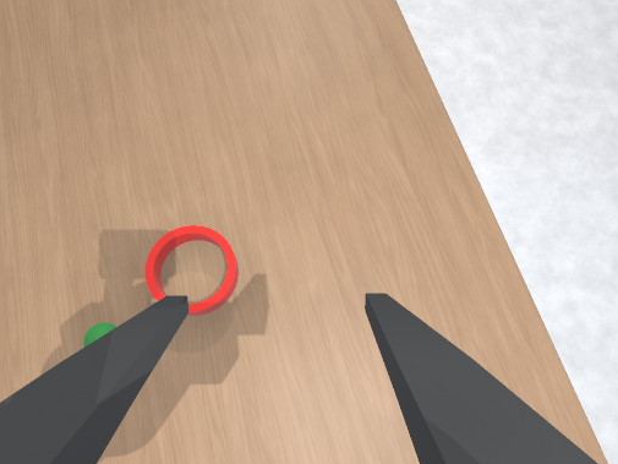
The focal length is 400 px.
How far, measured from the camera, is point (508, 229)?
1.18 m

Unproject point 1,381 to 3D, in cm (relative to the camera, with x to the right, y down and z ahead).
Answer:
(-30.8, 14.9, 37.7)

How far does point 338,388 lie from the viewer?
39.2 cm

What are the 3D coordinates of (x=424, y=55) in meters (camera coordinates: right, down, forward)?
(0.384, -0.592, 1.384)

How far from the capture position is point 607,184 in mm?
1250

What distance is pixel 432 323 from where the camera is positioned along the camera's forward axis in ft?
1.38

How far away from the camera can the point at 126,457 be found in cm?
36.0

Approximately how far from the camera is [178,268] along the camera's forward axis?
42.5cm

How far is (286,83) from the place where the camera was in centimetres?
51.4

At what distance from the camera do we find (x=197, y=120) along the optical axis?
48.9 centimetres

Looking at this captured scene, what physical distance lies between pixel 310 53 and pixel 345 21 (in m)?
0.07

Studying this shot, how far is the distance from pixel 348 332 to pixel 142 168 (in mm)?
303

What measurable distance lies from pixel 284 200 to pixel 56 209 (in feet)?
0.85

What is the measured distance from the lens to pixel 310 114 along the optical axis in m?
0.50

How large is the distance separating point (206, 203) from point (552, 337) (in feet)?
3.43

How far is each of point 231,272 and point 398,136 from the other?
26.2 cm

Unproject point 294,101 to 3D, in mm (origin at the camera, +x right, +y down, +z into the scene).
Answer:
(-19, -164, 506)
